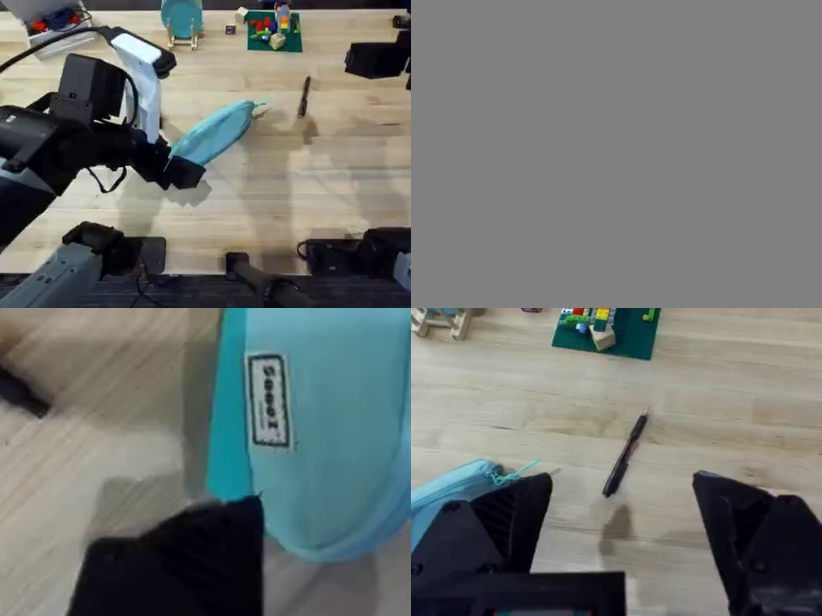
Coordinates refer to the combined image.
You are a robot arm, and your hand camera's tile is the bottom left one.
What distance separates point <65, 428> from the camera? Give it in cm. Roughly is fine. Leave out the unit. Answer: 26
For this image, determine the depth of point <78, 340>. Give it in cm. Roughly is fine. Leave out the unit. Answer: 26
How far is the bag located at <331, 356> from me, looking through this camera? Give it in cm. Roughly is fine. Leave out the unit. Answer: 20
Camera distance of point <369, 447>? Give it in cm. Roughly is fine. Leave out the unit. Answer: 19
